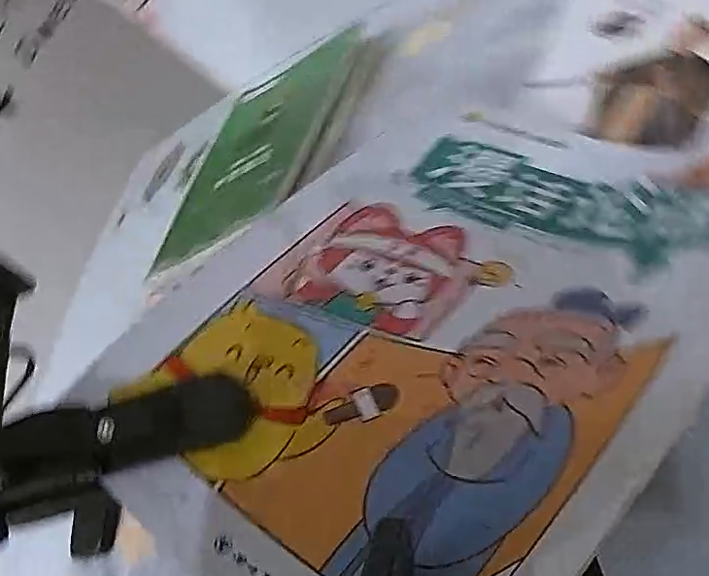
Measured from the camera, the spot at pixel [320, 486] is 0.138 m away.
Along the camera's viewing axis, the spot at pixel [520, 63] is 0.325 m out.
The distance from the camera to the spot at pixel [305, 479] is 0.141 m.
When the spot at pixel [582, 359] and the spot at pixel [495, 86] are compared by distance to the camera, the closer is the spot at pixel [582, 359].
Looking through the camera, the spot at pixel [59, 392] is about 0.660 m away.
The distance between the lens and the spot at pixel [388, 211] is 0.204 m.
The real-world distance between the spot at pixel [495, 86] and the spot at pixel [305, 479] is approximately 0.264 m.
